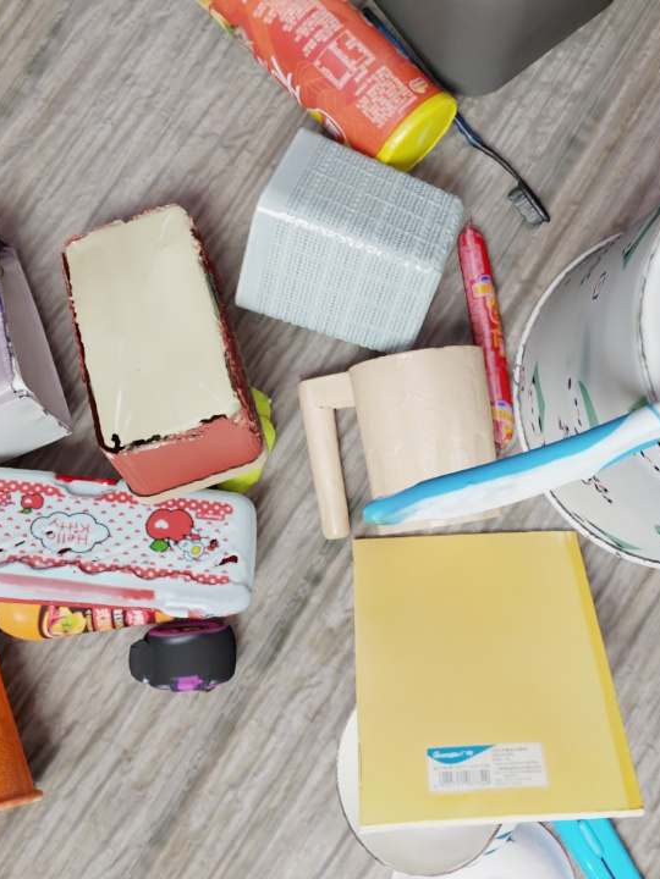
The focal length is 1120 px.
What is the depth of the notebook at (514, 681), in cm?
63.8
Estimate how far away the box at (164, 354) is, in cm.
65.4
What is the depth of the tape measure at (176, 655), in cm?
68.2
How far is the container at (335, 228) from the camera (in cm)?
67.8
